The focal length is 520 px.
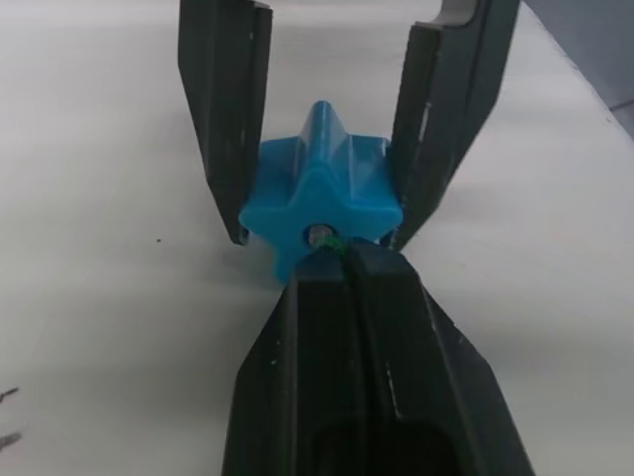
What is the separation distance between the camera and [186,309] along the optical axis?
113mm

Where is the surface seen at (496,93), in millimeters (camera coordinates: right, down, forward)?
(34, -27, 97)

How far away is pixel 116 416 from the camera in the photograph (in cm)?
9.8

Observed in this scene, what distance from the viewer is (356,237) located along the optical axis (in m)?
0.105

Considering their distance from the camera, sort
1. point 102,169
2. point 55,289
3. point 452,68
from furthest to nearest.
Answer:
point 102,169, point 55,289, point 452,68

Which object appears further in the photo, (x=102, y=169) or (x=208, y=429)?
(x=102, y=169)

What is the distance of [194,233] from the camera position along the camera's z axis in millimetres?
128

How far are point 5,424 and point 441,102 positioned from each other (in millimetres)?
101

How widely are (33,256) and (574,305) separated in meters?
0.127

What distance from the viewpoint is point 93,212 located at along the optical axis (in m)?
0.131

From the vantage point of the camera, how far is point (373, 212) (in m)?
0.102

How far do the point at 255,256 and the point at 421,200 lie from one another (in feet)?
0.138

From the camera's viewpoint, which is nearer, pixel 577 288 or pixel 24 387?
pixel 24 387

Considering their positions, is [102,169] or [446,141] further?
[102,169]

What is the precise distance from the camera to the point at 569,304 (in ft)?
0.395

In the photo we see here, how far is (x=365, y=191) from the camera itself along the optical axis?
10.5 centimetres

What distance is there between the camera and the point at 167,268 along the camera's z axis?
4.73 inches

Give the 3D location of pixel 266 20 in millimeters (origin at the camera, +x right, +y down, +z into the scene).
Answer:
(-9, -40, 93)

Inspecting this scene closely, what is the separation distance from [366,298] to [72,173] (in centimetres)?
10.5

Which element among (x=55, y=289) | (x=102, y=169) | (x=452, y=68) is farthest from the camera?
(x=102, y=169)

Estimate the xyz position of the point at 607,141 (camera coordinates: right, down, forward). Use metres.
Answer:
(0.090, -0.030, 0.162)
